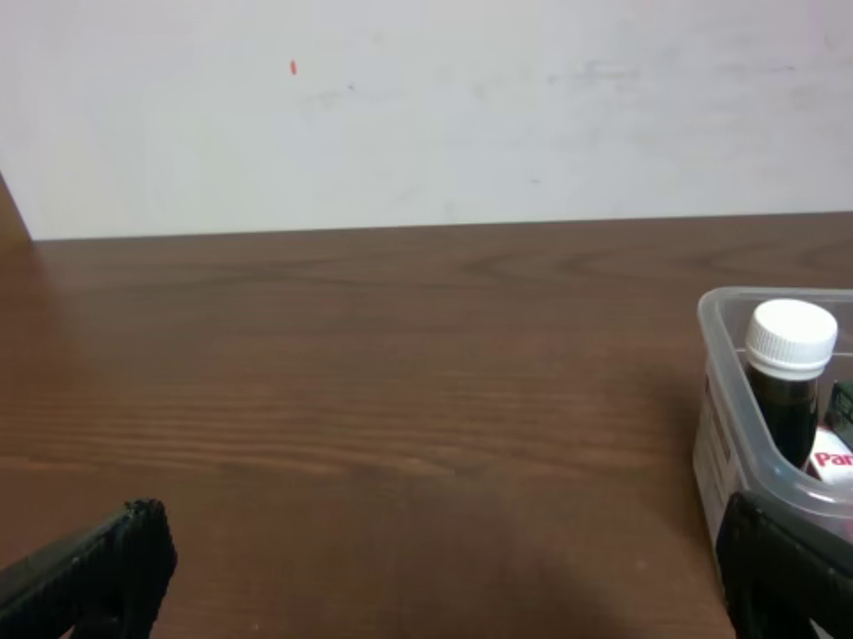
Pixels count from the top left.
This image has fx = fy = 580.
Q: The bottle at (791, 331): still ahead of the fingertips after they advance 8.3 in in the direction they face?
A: nope
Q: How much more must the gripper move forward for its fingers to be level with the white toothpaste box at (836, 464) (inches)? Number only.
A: 5.2
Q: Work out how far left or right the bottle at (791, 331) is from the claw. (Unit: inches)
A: 5.4 right
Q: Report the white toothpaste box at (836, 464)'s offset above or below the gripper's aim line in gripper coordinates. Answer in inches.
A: 3.9 down
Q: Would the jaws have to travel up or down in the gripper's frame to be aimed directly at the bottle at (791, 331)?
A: down
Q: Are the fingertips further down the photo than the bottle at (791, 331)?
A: yep
